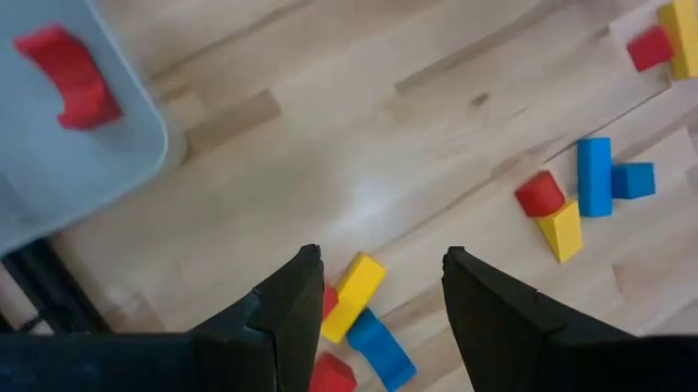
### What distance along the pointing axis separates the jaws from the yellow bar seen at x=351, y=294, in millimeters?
around 153 mm

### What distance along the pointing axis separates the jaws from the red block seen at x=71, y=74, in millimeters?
around 160 mm

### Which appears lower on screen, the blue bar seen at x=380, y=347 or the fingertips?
the blue bar seen at x=380, y=347

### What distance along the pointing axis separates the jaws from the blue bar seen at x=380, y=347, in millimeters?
around 146 mm

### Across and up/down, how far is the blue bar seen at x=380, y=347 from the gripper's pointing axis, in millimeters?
right 14 mm; down 169 mm

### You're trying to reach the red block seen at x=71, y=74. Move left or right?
left

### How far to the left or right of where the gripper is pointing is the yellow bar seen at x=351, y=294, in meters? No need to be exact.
left 0.01 m

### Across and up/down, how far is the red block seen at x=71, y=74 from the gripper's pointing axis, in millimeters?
left 206 mm; up 54 mm

